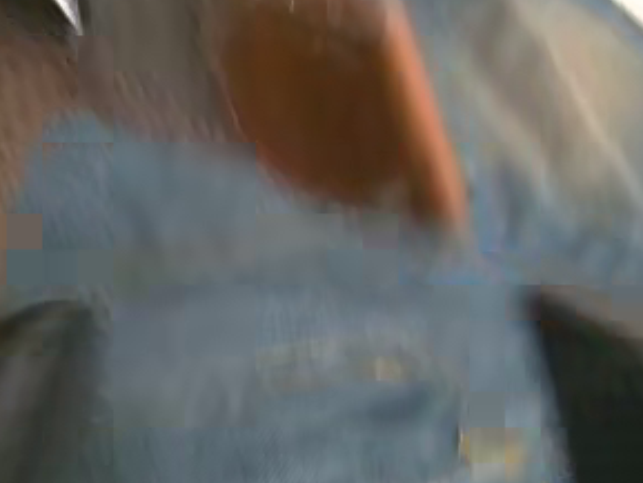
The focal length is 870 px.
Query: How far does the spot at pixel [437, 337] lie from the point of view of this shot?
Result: The distance from the camera to the spot at pixel [437, 337] is 23.9 cm.
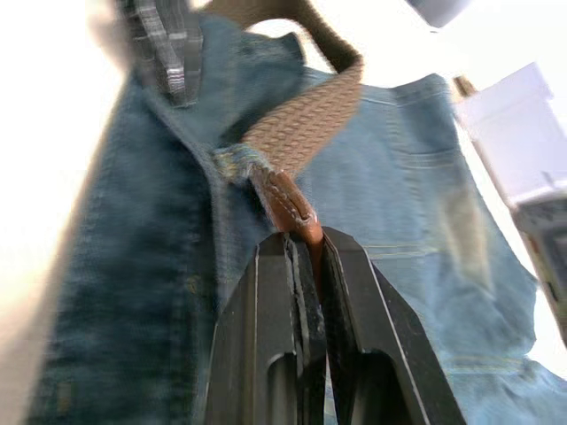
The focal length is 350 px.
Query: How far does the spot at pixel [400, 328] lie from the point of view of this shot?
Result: The distance from the camera to the spot at pixel [400, 328] is 6.1 cm.
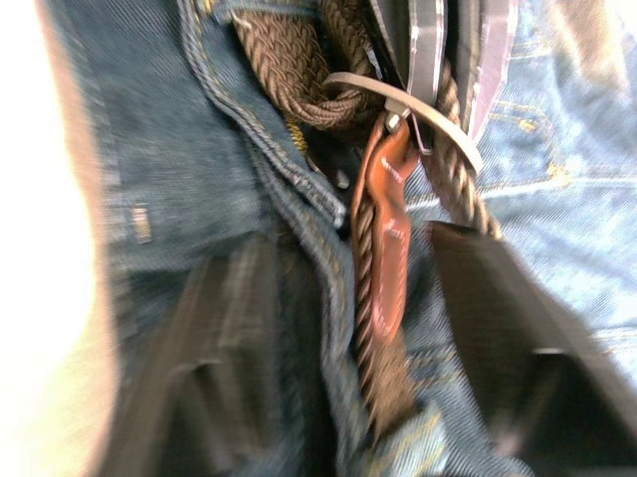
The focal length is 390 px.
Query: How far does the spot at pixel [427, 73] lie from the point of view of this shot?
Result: The distance from the camera to the spot at pixel [427, 73] is 9.2 cm.
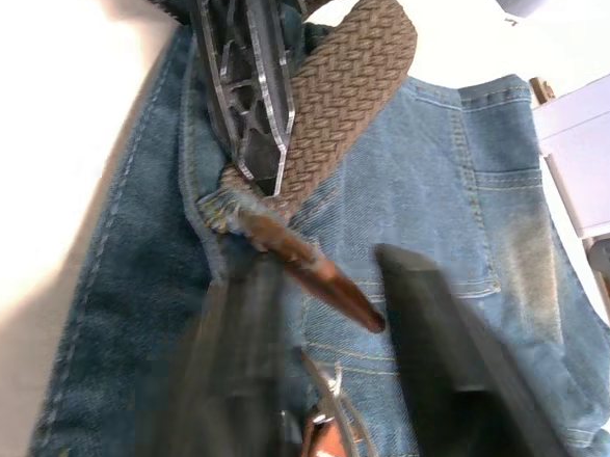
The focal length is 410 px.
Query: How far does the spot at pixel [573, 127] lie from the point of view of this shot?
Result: The distance from the camera to the spot at pixel [573, 127] is 49.4 cm.
